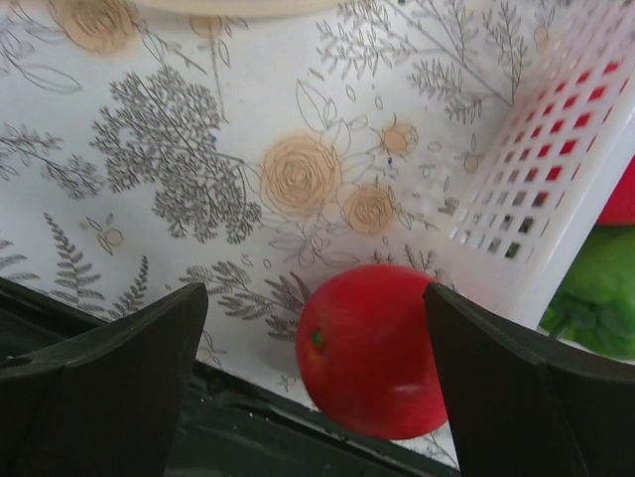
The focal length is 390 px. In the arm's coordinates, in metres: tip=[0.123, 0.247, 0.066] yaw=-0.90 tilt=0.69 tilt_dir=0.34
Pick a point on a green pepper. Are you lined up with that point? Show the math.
Green pepper: at (589, 312)
Spot straight below the gripper: (288, 256)
Error right in the picture ≈ 0.123 m
Error up in the picture ≈ -0.017 m
Picture right, in the arm's axes = (cos(yaw), sin(yaw)) = (cos(-0.90), sin(-0.90)) = (0.622, -0.783)
Picture up, in the arm's axes = (-sin(yaw), cos(yaw)) = (0.783, 0.622)
Move = error right × picture right + error up × picture up = 0.123 × (0.622, -0.783) + (-0.017) × (0.783, 0.622) = (0.063, -0.107) m
New position = tip + move = (0.123, 0.247) + (0.063, -0.107) = (0.186, 0.140) m
Distance to move = √(0.063² + (-0.107)²) = 0.124 m
Lined up (within 0.02 m)? 0.124 ≥ 0.02, so no
